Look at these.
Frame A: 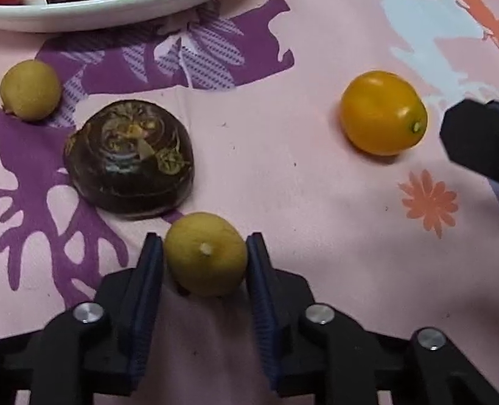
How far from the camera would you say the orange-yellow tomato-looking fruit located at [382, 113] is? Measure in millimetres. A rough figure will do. 146
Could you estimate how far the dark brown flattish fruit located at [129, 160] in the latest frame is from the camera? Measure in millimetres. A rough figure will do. 115
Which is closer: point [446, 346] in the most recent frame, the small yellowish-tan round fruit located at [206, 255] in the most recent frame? point [446, 346] in the most recent frame
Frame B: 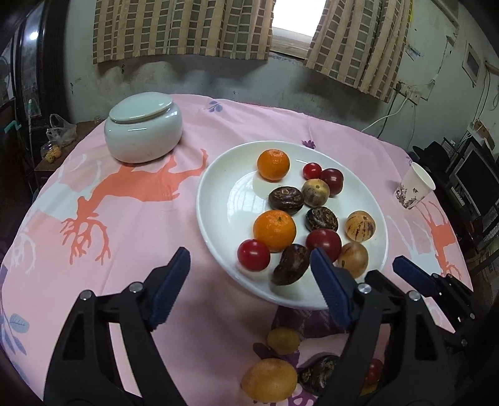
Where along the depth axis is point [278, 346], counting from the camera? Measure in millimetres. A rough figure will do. 125
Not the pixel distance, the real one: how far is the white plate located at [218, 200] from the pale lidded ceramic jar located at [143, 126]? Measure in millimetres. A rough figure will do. 150
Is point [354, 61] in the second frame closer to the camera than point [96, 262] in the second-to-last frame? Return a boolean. False
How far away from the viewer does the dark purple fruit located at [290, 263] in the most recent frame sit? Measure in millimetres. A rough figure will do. 156
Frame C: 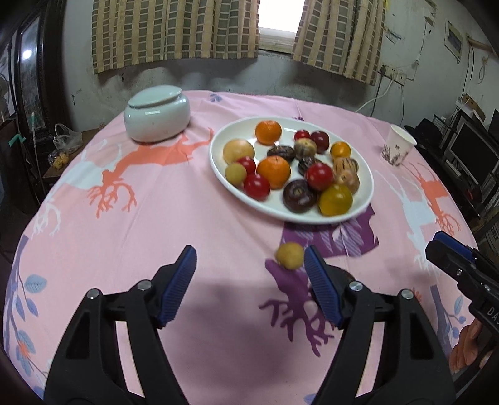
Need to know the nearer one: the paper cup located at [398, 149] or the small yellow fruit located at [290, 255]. small yellow fruit
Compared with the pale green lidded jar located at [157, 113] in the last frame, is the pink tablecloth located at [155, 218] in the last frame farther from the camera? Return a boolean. False
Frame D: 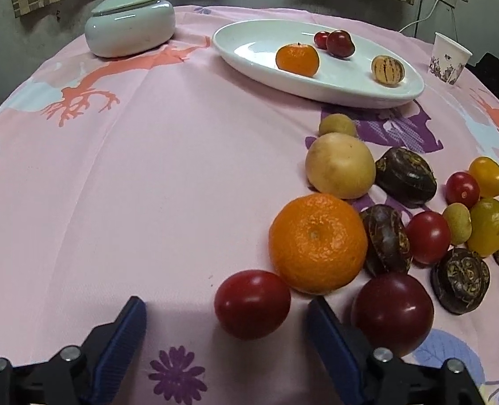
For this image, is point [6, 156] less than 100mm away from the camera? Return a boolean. False
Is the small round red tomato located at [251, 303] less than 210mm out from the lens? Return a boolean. True
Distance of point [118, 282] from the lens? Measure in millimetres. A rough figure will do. 122
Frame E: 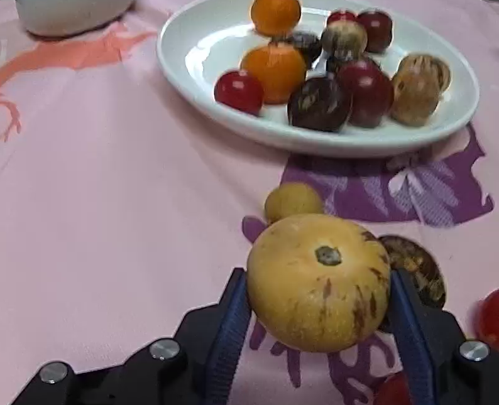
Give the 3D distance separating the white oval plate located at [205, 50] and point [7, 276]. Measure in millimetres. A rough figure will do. 228
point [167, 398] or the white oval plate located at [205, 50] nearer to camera point [167, 398]
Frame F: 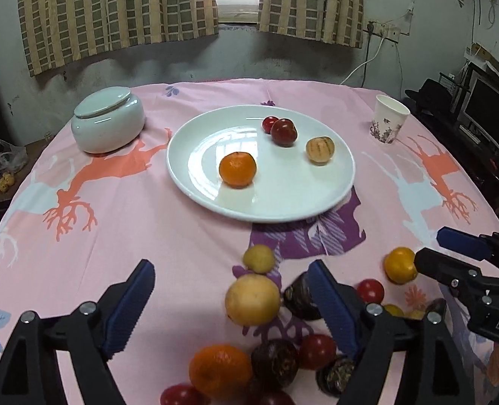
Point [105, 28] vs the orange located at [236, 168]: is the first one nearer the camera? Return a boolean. False
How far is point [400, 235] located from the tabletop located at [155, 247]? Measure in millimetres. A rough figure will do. 293
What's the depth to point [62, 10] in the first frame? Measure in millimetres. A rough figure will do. 137
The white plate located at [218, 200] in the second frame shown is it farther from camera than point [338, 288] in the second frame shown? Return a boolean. True
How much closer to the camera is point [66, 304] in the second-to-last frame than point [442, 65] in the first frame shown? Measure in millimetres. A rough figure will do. 54
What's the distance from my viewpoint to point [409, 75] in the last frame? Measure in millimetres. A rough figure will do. 941
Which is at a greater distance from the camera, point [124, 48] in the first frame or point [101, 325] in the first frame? point [124, 48] in the first frame
